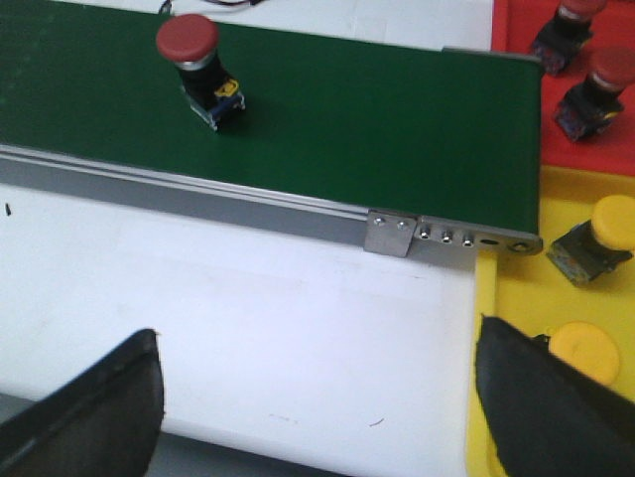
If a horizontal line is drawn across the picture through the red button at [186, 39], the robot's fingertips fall below it.
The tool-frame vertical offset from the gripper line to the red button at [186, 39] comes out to 73 mm up.
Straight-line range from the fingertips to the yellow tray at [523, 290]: 296 mm.
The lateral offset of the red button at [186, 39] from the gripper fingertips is 84 mm left.
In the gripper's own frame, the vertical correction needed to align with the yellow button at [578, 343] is 88 mm down.
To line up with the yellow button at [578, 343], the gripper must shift right.
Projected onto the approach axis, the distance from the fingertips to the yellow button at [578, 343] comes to 141 mm.
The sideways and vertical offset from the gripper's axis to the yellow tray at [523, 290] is 152 mm right and 103 mm down.
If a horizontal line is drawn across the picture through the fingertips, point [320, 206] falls above it.
